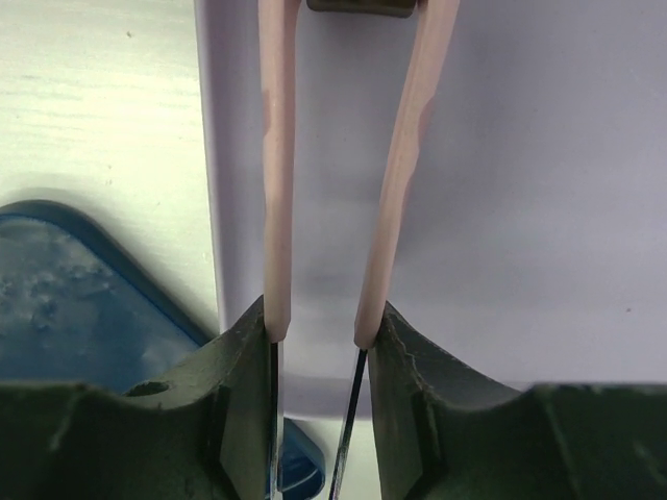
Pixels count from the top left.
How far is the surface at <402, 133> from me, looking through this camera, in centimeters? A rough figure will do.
10 centimeters
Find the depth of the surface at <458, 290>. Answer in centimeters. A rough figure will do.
17 centimeters
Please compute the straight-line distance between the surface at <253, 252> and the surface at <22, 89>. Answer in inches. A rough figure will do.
3 inches
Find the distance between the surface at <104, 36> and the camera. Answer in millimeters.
116 millimeters
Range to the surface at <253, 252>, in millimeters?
152 millimeters
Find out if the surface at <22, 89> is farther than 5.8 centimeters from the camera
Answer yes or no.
Yes
